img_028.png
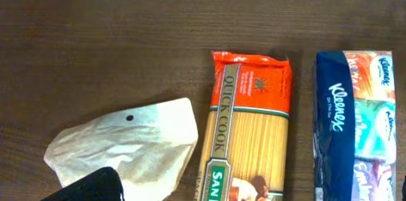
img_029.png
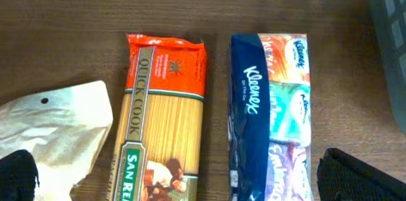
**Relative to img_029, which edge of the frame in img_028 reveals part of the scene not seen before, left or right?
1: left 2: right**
1

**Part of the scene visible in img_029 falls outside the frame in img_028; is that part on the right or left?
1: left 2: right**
2

